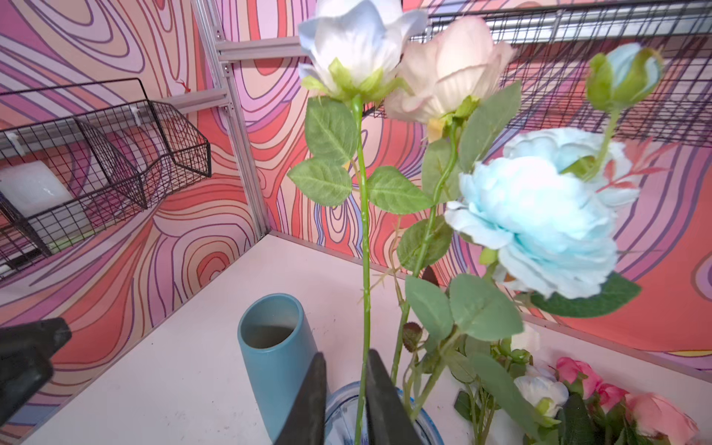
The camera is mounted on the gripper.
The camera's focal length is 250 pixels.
Coming at the white flower at (530, 212) from the side opposite the gripper: is that from the left or right in the image? Answer: Right.
To get rid of the white flower at (530, 212) with a single half-width crop, which side should I cut away, left or right? Answer: Right.
